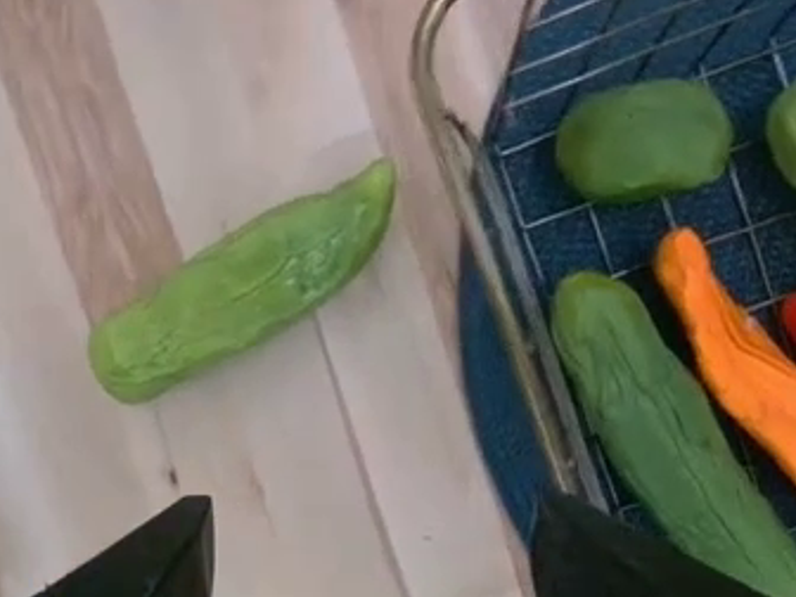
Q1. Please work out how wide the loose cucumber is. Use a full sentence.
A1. The physical width of the loose cucumber comes out to 39 millimetres.

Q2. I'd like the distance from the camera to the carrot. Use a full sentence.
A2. The range from the camera to the carrot is 260 millimetres.

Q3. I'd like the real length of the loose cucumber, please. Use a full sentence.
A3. The longest measurement of the loose cucumber is around 124 millimetres.

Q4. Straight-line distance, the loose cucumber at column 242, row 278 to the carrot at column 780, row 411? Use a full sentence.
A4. From the loose cucumber to the carrot it is 189 millimetres.

